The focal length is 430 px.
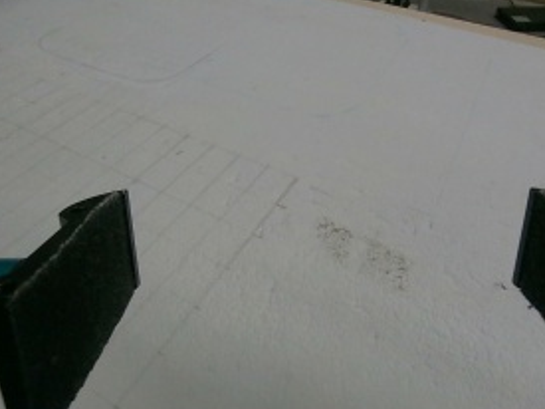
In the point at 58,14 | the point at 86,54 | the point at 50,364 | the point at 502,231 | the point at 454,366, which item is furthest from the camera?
the point at 58,14

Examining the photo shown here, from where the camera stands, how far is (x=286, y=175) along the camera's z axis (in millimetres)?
247

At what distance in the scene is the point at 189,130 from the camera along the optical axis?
278 mm

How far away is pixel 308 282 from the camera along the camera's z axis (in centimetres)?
19.7

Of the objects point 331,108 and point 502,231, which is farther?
point 331,108

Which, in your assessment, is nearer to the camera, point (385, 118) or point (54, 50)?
point (385, 118)

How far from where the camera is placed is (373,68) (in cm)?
33.6

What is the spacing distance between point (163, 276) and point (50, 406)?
0.135m

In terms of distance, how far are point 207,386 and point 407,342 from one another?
8.2 cm

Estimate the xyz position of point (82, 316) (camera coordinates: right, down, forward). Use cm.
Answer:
(-3.2, 1.9, 7.4)

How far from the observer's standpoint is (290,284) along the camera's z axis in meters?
0.196

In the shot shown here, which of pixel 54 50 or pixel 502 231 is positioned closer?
pixel 502 231

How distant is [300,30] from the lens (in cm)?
38.3

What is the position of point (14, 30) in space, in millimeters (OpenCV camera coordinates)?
(-228, -154, 379)

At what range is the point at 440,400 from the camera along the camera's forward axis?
161 mm

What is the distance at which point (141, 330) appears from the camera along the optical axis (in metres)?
0.180

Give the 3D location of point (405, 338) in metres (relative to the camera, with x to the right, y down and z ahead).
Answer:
(0.055, 0.055, 0.178)

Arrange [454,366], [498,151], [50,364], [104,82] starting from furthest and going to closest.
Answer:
[104,82], [498,151], [454,366], [50,364]

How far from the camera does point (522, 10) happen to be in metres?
1.966

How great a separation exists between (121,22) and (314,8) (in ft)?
0.603

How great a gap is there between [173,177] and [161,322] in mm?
91

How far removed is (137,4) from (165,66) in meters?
0.134
